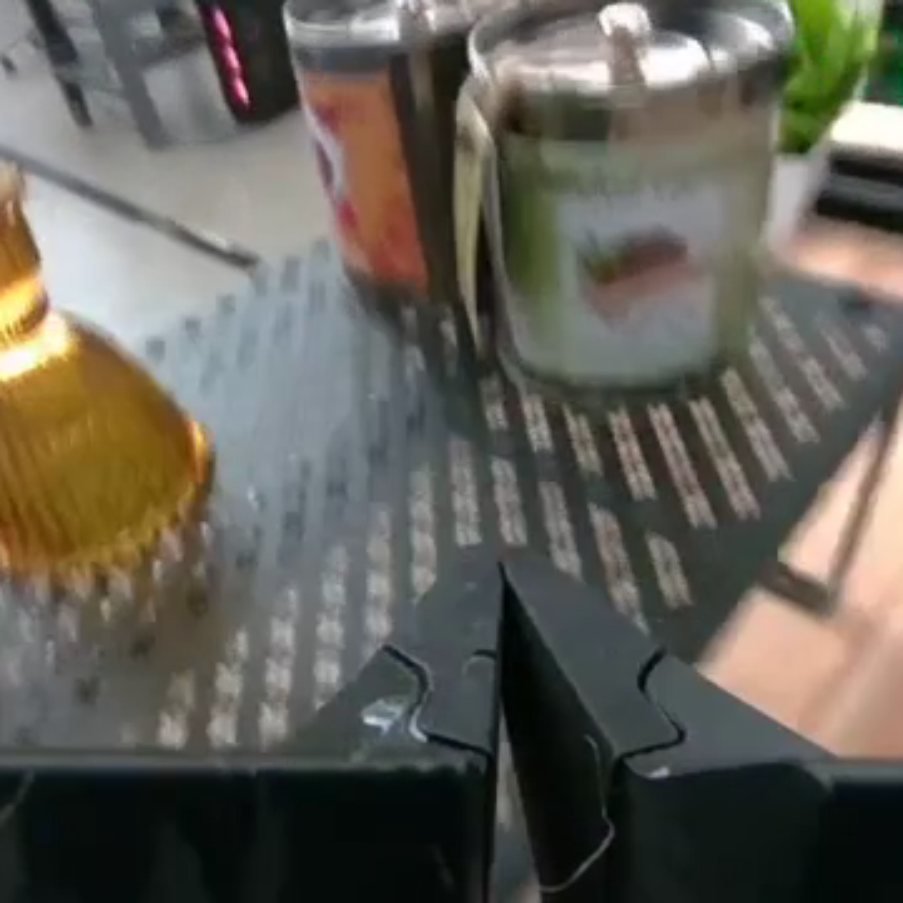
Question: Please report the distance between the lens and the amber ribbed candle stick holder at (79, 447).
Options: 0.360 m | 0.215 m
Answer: 0.215 m

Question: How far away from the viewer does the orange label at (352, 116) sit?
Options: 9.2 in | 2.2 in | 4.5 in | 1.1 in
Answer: 9.2 in

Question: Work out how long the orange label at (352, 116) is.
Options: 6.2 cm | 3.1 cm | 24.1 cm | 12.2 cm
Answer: 6.2 cm

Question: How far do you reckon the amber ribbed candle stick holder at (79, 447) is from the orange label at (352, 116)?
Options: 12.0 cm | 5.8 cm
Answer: 12.0 cm

